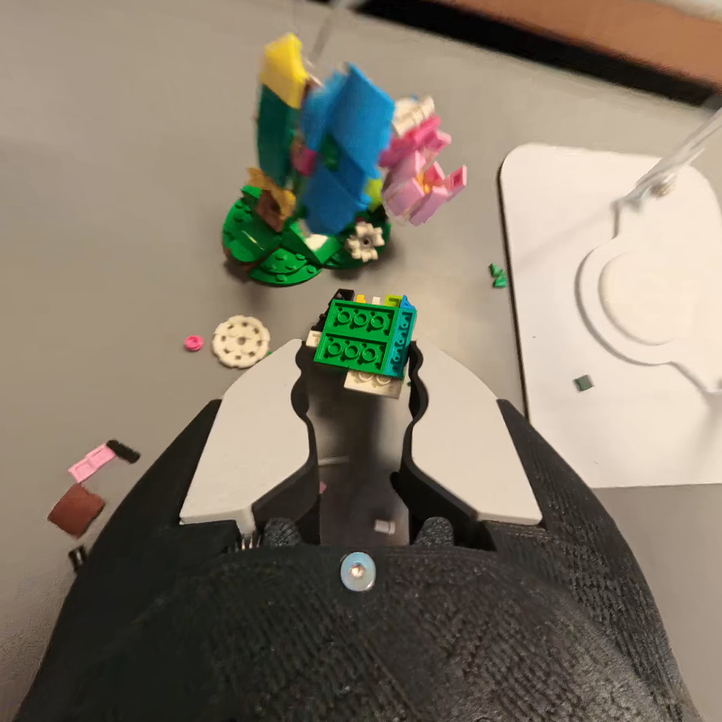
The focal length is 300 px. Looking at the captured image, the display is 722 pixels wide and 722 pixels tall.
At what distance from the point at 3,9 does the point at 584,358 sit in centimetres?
41.5

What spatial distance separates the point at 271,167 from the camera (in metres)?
0.13

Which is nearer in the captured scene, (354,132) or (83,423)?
(354,132)

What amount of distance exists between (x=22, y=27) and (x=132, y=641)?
331 millimetres

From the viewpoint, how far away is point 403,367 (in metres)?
0.12

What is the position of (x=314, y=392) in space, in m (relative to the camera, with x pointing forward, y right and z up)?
(0.164, -0.025, -0.017)

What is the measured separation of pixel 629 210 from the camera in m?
0.21

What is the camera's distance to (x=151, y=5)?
0.657 ft

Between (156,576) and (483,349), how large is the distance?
0.18 m

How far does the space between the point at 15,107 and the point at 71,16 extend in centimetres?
7.5

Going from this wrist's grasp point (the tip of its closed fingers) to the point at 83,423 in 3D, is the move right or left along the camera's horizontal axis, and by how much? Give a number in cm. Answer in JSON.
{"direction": "left", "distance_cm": 13.3}

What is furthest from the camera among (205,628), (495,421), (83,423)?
(83,423)

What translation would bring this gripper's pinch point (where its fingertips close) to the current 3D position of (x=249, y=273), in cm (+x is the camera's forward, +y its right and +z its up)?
(2.4, -6.2, 4.1)

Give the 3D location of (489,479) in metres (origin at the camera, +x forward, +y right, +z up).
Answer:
(0.069, 0.029, -0.027)

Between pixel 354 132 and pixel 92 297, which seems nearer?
pixel 354 132

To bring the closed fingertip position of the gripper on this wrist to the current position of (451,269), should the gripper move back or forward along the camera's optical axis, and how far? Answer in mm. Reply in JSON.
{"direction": "forward", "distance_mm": 47}

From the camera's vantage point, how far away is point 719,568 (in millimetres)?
174

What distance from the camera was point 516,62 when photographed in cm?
23.4

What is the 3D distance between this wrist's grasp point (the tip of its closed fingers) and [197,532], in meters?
0.10

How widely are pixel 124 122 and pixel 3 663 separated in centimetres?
27.1

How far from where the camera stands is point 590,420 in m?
0.18

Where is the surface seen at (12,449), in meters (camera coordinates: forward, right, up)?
(0.139, -0.160, -0.041)

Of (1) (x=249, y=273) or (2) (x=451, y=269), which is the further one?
(2) (x=451, y=269)

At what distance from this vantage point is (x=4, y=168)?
0.17m

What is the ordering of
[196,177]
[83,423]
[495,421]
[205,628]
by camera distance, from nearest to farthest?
[205,628] → [495,421] → [83,423] → [196,177]

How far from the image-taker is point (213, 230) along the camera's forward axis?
0.575ft

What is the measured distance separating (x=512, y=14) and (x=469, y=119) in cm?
7.4
